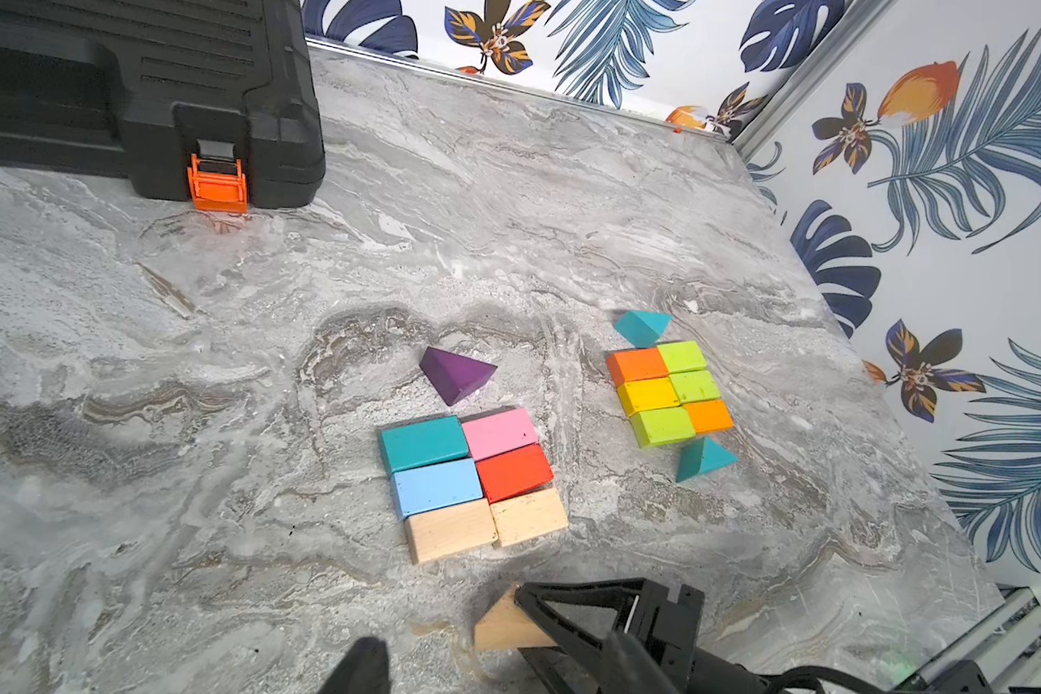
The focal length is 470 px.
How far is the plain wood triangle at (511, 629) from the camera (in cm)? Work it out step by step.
Actual size ≈ 4.0 cm
Endpoints: (478, 651), (529, 618)
Size in the image = √((529 - 478)² + (651 - 618)²) = 61 px
Distance from the camera = focal length × actual size / size in the image = 470 × 4.0 / 61 = 30.8 cm
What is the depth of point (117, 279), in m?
0.317
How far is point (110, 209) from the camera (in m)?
0.335
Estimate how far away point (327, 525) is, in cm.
30.4
